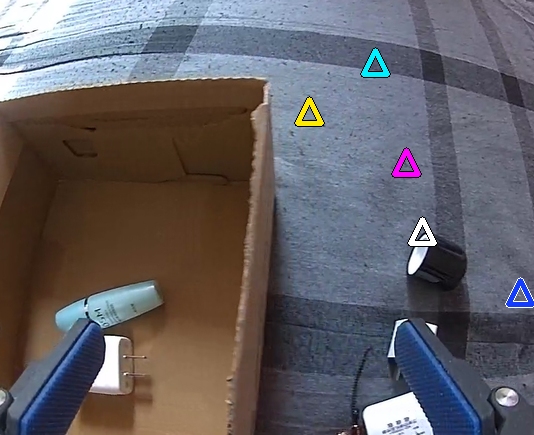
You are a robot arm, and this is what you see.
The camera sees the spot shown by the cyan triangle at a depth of 35 centimetres.
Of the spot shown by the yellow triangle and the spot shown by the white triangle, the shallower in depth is the spot shown by the white triangle.
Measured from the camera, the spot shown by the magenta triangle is 30 centimetres away.
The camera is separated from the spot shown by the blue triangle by 25 centimetres.
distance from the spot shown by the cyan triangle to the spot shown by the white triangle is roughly 20 centimetres
